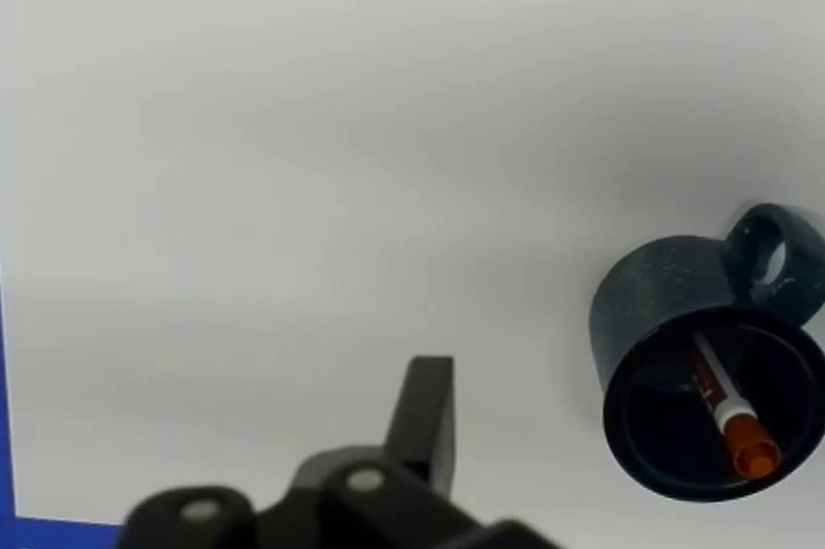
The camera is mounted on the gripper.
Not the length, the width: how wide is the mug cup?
It's about 0.093 m across.

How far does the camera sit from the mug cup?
I'd estimate 0.388 m.

